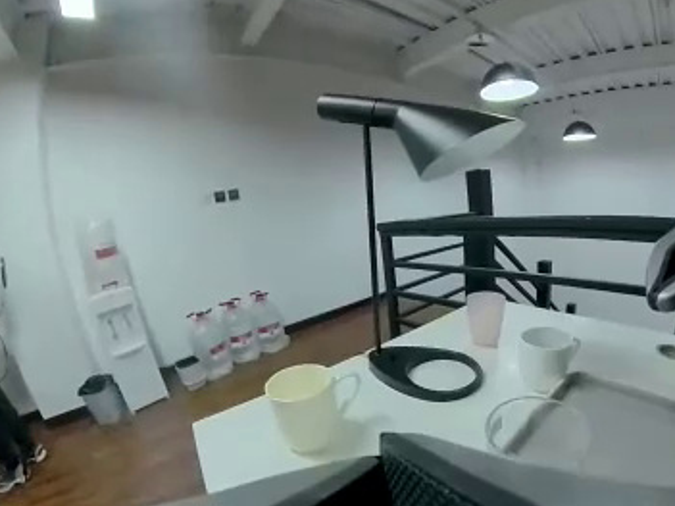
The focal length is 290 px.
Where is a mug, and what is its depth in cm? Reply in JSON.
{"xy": [304, 406], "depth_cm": 32.4}
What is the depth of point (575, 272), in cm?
326.2
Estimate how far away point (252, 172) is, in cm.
223.4
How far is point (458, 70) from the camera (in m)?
2.988
